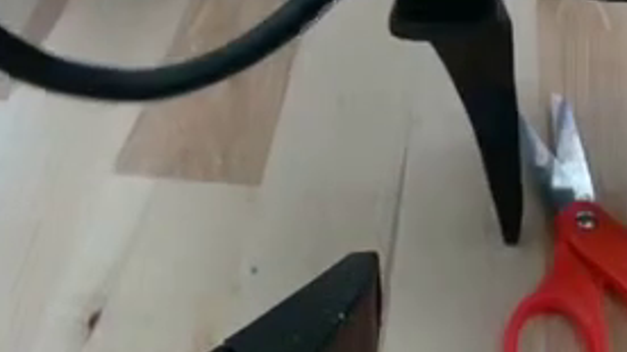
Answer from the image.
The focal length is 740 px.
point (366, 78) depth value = 26cm
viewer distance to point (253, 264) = 22cm
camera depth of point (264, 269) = 21cm
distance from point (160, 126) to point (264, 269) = 7cm
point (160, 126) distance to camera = 25cm
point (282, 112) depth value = 25cm
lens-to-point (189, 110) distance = 26cm
